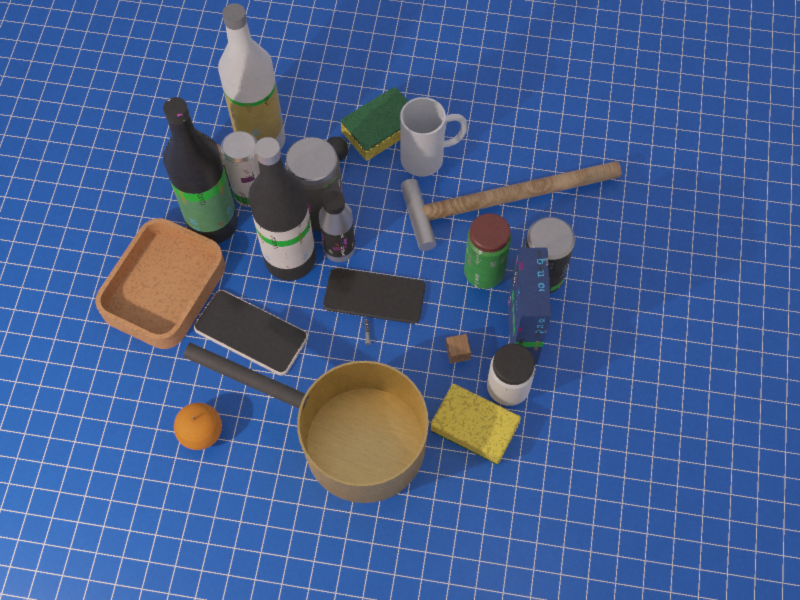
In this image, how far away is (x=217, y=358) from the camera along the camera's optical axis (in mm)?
1454

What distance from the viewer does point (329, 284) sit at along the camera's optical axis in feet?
5.309

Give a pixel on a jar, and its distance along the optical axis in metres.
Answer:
(511, 374), 1.467 metres

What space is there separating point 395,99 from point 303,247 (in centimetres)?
31.4

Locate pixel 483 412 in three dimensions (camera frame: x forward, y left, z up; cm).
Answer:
(151.2, -11.3, -15.3)

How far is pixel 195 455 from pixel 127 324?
210 mm

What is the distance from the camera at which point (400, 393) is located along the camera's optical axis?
5.013ft

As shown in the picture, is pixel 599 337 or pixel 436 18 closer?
pixel 599 337

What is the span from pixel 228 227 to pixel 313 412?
0.314 meters

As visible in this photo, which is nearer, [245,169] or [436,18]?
[245,169]

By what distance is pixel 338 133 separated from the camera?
1736 millimetres

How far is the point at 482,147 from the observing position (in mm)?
1724

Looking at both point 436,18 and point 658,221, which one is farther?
point 436,18

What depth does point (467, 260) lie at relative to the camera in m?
1.575

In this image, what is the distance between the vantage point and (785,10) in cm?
183.1

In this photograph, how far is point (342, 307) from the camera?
1.603 m

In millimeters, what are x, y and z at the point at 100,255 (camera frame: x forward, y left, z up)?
(1649, 444, 66)

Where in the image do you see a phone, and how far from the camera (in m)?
[251, 332], 1.587 m

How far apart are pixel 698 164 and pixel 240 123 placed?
0.698 m
